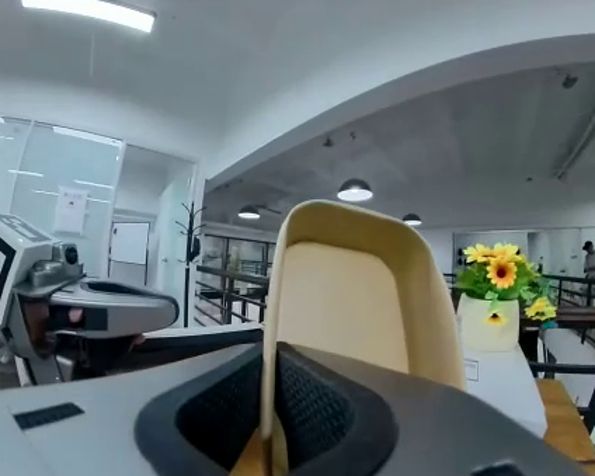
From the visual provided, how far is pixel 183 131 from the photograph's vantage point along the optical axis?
7.721 feet

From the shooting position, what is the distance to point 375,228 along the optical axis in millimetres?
167

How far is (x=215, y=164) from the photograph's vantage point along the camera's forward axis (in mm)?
2567

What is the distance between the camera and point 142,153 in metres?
2.181

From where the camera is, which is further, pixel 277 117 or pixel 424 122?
pixel 424 122

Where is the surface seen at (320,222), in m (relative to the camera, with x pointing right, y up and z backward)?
(0.018, 0.012, -0.160)

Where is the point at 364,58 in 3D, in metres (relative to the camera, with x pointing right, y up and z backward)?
(0.466, 1.184, -1.154)

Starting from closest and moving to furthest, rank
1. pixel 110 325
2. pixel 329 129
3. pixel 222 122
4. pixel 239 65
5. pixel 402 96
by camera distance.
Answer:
pixel 110 325 → pixel 402 96 → pixel 329 129 → pixel 239 65 → pixel 222 122

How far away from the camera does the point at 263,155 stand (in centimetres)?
199.8

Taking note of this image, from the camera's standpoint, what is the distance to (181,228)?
8.126 feet

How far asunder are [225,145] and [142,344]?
8.712 ft

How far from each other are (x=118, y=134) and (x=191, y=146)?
0.925 m

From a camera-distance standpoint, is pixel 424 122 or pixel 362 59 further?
pixel 424 122

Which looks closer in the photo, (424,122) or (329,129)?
(329,129)

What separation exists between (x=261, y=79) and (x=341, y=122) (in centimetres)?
130.9

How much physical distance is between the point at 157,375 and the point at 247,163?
7.683 feet

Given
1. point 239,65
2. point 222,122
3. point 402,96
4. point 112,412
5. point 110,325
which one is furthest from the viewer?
point 222,122

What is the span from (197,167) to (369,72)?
2220 mm

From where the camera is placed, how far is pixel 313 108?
4.698 feet

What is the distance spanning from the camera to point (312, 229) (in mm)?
160

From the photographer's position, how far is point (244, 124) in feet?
7.139

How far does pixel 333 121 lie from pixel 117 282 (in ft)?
5.300

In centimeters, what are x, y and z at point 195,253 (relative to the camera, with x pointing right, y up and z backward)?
(-114.8, -17.3, -223.0)
